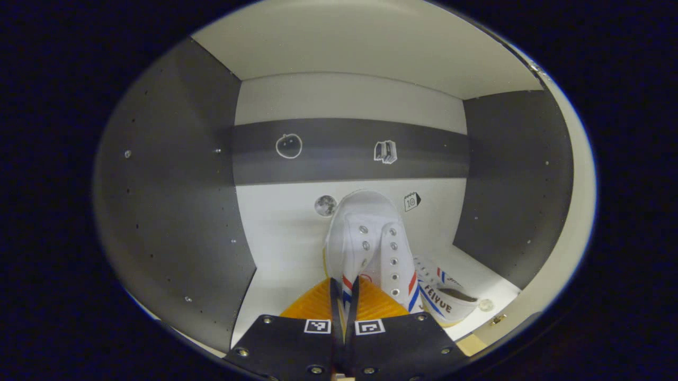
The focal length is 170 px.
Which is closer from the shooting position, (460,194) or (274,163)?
(274,163)

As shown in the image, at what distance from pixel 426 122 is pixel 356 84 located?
0.437 ft

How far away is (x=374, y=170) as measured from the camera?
241mm

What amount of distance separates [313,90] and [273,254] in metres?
0.298

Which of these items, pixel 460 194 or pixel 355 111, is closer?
pixel 355 111

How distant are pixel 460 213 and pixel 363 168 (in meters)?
0.257

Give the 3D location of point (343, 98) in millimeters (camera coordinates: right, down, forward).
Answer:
(5, -150, 205)

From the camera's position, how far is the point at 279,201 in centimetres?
23.2

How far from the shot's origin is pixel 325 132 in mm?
216

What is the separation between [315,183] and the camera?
0.765ft

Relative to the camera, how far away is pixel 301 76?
186 millimetres

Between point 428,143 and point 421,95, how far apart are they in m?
0.099

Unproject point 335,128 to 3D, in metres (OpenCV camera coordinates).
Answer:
(-0.006, -0.100, 0.216)

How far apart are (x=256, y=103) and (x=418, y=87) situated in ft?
0.856

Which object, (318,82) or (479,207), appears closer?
(318,82)

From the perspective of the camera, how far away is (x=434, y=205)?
0.914ft

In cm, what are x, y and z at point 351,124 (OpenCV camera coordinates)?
(1.6, -10.8, 21.8)

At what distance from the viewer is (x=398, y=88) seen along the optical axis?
21.0 cm

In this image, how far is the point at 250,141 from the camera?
7.91 inches

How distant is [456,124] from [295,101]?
0.950ft

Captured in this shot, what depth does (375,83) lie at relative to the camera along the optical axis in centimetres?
20.3
